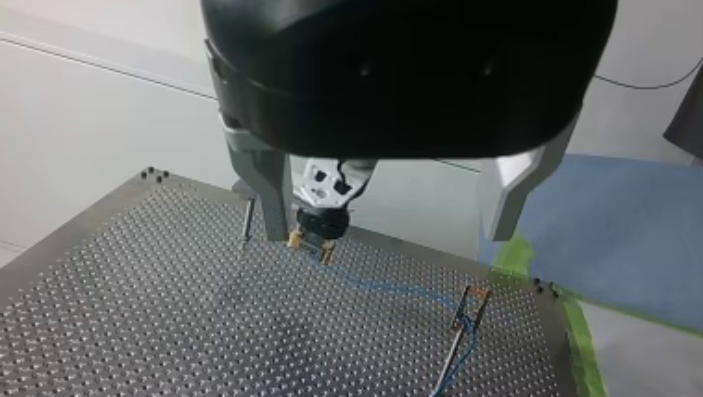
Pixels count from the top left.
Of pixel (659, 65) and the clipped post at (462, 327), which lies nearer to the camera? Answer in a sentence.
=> Comparing pixel (659, 65) with the clipped post at (462, 327), the nearer to the camera is the clipped post at (462, 327).
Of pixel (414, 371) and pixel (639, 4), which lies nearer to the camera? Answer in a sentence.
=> Comparing pixel (414, 371) with pixel (639, 4), the nearer to the camera is pixel (414, 371).
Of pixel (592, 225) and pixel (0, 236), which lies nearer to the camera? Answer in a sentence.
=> Comparing pixel (592, 225) with pixel (0, 236), the nearer to the camera is pixel (592, 225).
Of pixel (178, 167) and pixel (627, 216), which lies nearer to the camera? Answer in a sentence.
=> Comparing pixel (178, 167) with pixel (627, 216), the nearer to the camera is pixel (627, 216).
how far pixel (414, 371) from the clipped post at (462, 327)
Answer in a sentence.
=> Pixel (414, 371) and the clipped post at (462, 327) sit about 0.12 metres from each other.
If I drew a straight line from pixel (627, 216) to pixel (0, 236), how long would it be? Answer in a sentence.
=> The distance separating pixel (627, 216) and pixel (0, 236) is roughly 1.87 metres.
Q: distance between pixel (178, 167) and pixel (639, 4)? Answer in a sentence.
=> The Euclidean distance from pixel (178, 167) to pixel (639, 4) measures 1.30 metres.
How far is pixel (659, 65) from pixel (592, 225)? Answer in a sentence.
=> The distance from pixel (659, 65) to pixel (592, 225) is 0.51 metres.
